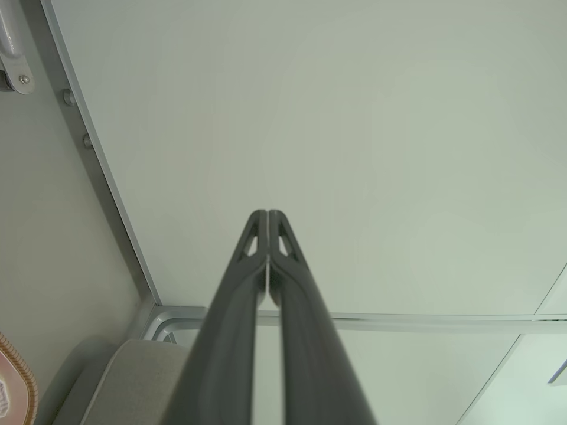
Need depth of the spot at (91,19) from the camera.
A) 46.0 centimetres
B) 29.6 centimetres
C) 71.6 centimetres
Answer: A
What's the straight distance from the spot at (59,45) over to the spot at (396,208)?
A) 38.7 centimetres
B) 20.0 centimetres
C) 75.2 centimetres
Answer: C
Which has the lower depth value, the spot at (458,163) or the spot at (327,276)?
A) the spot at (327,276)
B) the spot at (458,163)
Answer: B
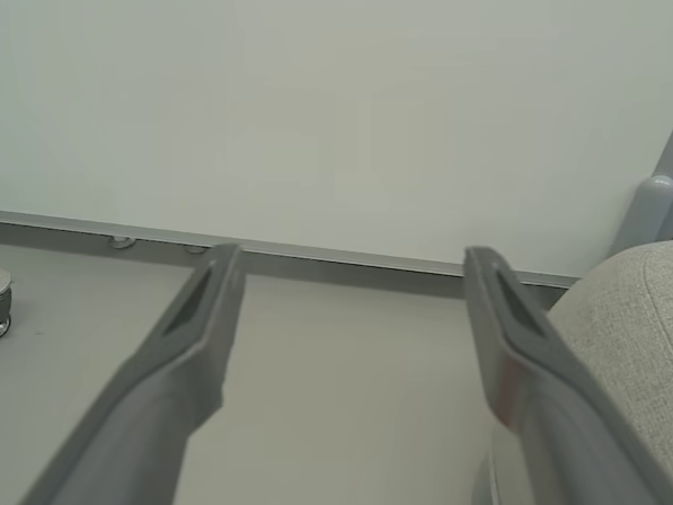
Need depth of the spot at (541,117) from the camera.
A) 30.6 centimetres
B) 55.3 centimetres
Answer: B
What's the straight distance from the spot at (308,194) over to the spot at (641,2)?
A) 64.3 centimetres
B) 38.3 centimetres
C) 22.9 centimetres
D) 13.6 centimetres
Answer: B
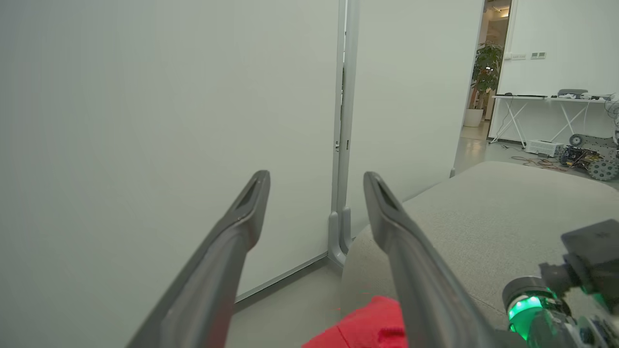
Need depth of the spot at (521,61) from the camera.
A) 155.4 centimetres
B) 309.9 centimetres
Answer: B
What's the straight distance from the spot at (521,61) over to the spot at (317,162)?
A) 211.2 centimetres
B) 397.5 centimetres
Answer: B
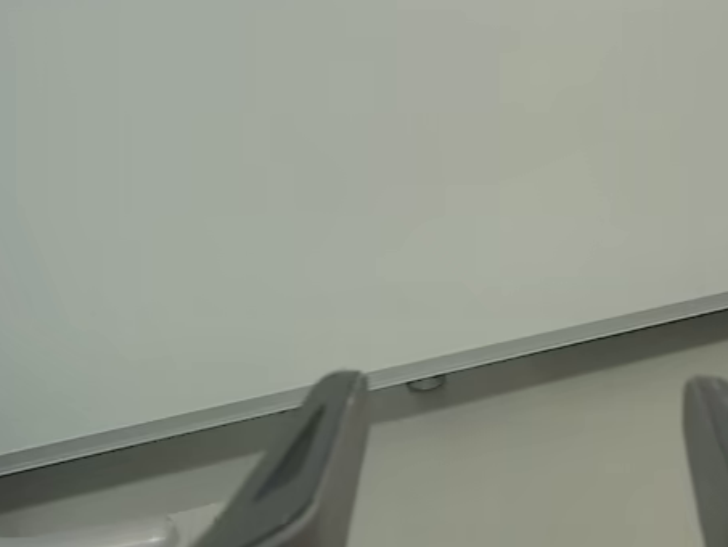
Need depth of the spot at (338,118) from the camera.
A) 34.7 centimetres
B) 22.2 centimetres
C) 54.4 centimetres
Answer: C
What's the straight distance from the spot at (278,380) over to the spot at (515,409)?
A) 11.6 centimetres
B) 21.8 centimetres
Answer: B
